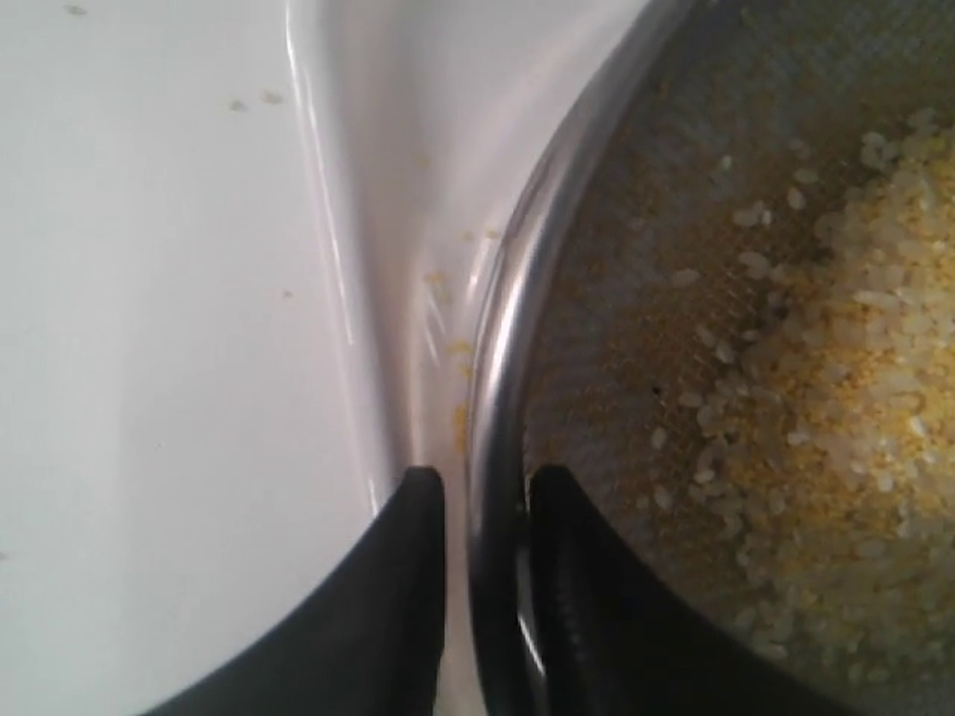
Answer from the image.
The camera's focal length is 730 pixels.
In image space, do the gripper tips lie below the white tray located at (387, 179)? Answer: yes
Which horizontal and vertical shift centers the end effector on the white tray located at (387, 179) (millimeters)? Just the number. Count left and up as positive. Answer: (17, 50)
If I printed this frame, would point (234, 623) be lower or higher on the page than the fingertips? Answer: lower
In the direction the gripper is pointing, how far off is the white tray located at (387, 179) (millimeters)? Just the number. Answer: 29
